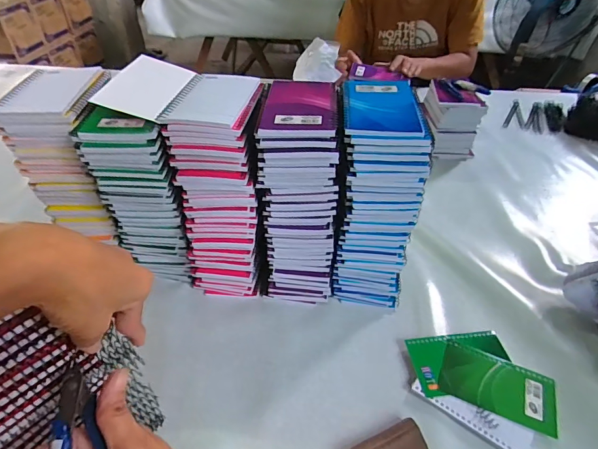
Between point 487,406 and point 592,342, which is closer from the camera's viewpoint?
point 487,406

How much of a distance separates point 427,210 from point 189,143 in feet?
1.650

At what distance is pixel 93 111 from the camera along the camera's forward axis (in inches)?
18.00

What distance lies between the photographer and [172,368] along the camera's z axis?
0.506 m

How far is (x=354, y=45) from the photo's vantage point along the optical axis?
126.4 centimetres

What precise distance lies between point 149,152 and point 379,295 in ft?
1.211

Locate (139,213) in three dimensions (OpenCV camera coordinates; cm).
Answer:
(-21.2, -1.5, 51.3)

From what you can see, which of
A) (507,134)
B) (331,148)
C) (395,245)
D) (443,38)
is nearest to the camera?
(331,148)

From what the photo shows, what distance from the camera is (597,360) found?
1.687 feet

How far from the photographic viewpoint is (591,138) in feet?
3.059

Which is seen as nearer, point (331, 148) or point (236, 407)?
point (331, 148)

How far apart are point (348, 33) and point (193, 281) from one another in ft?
3.396

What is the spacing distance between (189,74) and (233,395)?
0.412 m

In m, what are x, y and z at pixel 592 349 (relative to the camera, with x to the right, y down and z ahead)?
(0.398, 0.169, 0.523)

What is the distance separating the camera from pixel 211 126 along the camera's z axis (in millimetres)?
418

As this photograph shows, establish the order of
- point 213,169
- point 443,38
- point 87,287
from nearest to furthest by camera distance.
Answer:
point 87,287 → point 213,169 → point 443,38

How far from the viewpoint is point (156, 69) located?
1.630 feet

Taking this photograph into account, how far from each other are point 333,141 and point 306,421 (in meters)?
0.321

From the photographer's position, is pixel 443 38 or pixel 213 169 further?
pixel 443 38

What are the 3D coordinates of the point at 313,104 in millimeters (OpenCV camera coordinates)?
(16, -140, 450)

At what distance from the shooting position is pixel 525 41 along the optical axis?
1.804m

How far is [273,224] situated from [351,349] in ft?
0.664

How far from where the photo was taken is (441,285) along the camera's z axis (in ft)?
1.959
